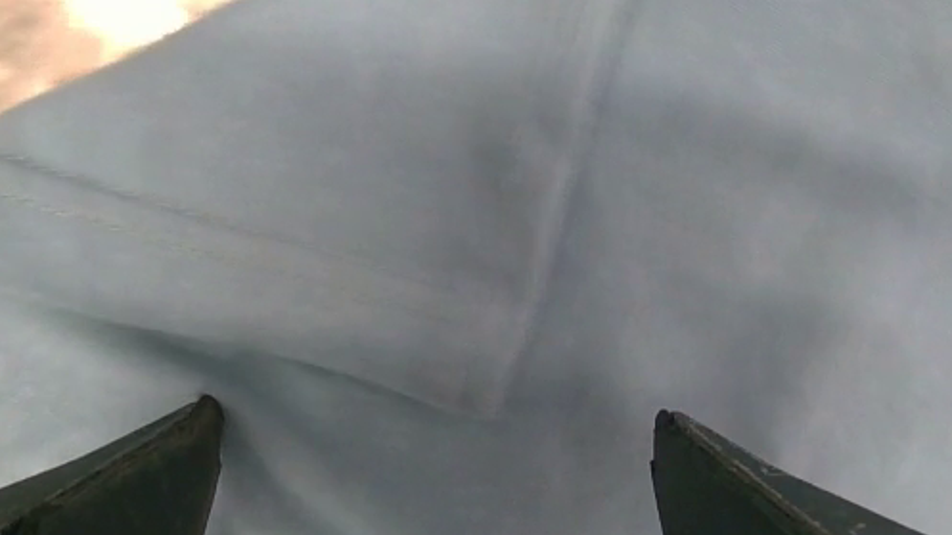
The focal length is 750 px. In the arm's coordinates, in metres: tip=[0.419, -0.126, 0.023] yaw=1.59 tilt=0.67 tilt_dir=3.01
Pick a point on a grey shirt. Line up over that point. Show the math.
Grey shirt: pixel (579, 152)
Spot straight below the gripper: (431, 410)
Error right in the picture ≈ 0.029 m
Error up in the picture ≈ 0.053 m
Picture right, in the arm's axes = (cos(yaw), sin(yaw)) = (cos(1.59), sin(1.59)) = (-0.019, 1.000)
Picture up, in the arm's axes = (-sin(yaw), cos(yaw)) = (-1.000, -0.019)
Move = error right · picture right + error up · picture up = 0.029 · (-0.019, 1.000) + 0.053 · (-1.000, -0.019) = (-0.054, 0.028) m
Target = tip + move = (0.419, -0.126) + (-0.054, 0.028) = (0.365, -0.098) m
Distance to move = √((-0.054)² + 0.028²) = 0.061 m
Already lined up (within 0.02 m)? 0.061 ≥ 0.02, so no
